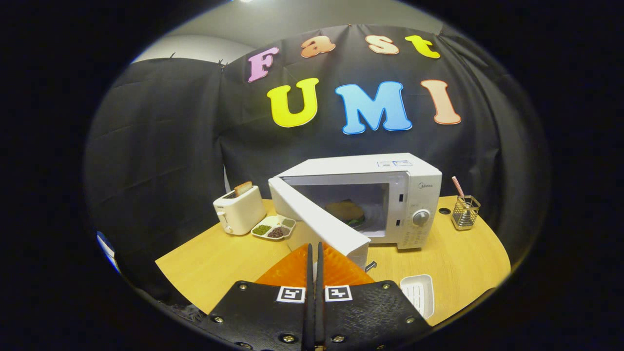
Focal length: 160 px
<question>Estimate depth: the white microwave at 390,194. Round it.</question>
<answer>32 centimeters</answer>
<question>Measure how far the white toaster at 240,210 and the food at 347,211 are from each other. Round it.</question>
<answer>39 centimeters</answer>
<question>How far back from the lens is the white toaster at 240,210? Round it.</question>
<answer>55 centimeters</answer>
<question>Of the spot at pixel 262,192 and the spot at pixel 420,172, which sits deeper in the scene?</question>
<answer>The spot at pixel 262,192</answer>
